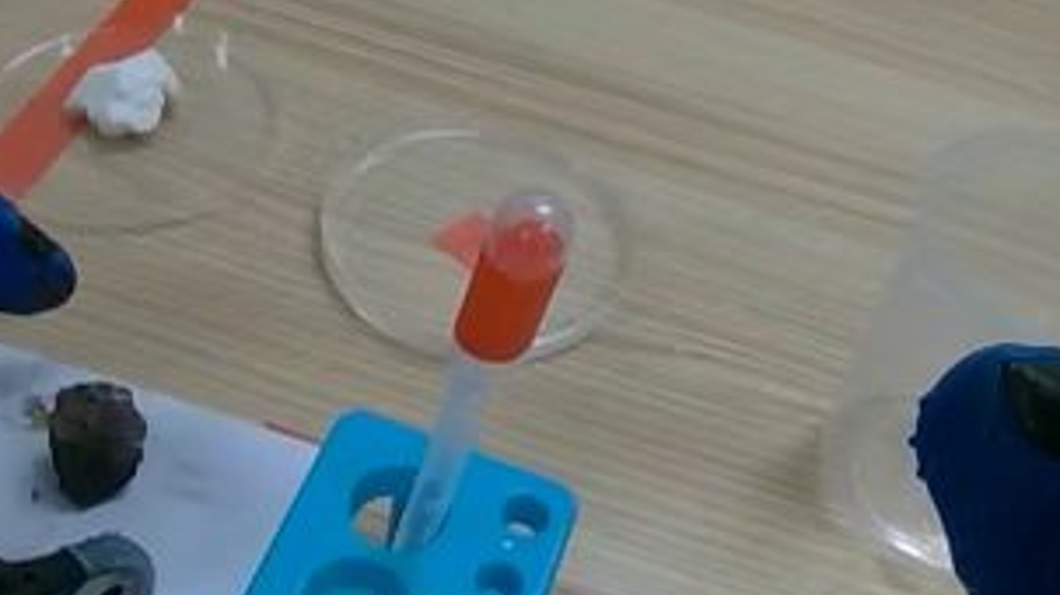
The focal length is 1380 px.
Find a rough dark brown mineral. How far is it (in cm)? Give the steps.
Position in the image: (96, 425)
Edge pixels: (88, 382), (108, 500)
Span in the image = sqrt((108 - 88)^2 + (500 - 382)^2) = 120 px
Physical span: about 2.9 cm
Depth = focal length * physical span / span in the image = 1380 * 2.9 / 120 = 33.4 cm
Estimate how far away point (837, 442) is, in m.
0.367
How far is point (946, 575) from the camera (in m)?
0.353
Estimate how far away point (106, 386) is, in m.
0.333
